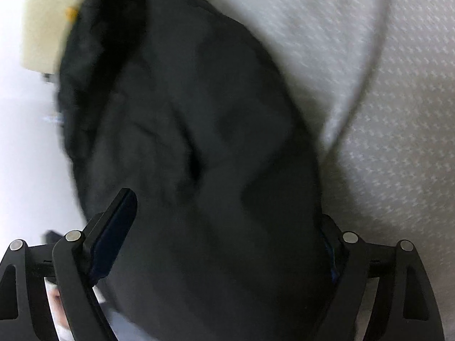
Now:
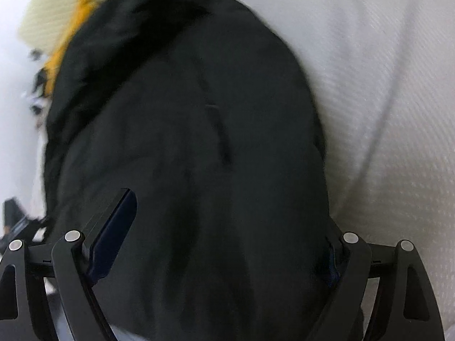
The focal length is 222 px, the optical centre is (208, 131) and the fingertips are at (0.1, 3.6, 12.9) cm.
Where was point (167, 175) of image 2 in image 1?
[152, 191]
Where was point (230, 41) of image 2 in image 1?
[178, 33]
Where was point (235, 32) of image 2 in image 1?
[180, 22]
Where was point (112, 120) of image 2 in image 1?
[106, 138]
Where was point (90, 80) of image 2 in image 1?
[82, 101]
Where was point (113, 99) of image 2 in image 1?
[105, 113]
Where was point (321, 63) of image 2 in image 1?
[282, 28]
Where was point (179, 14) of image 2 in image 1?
[135, 13]
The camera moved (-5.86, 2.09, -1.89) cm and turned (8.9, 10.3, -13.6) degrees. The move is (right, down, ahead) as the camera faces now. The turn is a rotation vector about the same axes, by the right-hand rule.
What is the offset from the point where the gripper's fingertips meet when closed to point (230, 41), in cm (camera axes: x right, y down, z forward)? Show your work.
In image 1: (178, 33)
Lens distortion: small
Corrected for the turn = (178, 33) rotated by (-8.9, -10.3, 13.6) degrees = (159, 61)
Shift in x = 159 − 230 = -71 px
Pixels from centre = 159 − 208 = -49 px
Depth = (focal length × move right − pixels from centre × move ahead) / shift = (222 × (-5.86) − (-49) × (-1.89)) / (-71) = (-1300.92 − 92.61) / (-71) = -1393.53 / (-71) = 19.6 cm
Right of the camera ≈ 2.1 cm
Down from the camera ≈ -8.5 cm
Offset = (right, down, depth) − fingertips = (2.1, -8.5, 19.6) − (0.1, 3.6, 12.9) = (2.0, -12.1, 6.7) cm
Is that point where the fingertips would close? no
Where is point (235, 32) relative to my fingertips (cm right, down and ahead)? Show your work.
In image 1: (180, 22)
Lens distortion: noticeable, but triangulation still works here
Corrected for the turn = (180, 22) rotated by (-8.9, -10.3, 13.6) degrees = (164, 52)
Shift in x = 164 − 235 = -71 px
Pixels from centre = 164 − 208 = -44 px
Depth = (focal length × move right − pixels from centre × move ahead) / shift = (222 × (-5.86) − (-44) × (-1.89)) / (-71) = (-1300.92 − 83.16) / (-71) = -1384.08 / (-71) = 19.5 cm
Right of the camera ≈ 2.5 cm
Down from the camera ≈ -9.3 cm
Offset = (right, down, depth) − fingertips = (2.5, -9.3, 19.5) − (0.1, 3.6, 12.9) = (2.4, -12.9, 6.6) cm
Is that point where the fingertips would close? no
